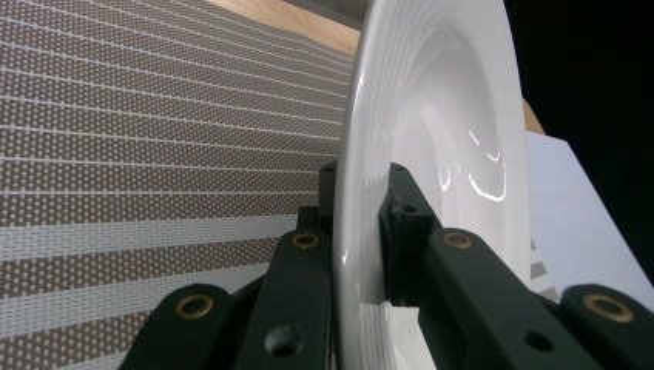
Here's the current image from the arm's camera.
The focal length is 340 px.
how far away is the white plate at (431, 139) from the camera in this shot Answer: Roughly 179 mm.
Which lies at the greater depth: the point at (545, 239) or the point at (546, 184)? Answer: The point at (546, 184).
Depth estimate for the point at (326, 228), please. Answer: Roughly 87 mm.
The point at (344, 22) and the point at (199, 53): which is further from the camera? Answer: The point at (344, 22).
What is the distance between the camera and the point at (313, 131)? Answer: Roughly 210 mm.
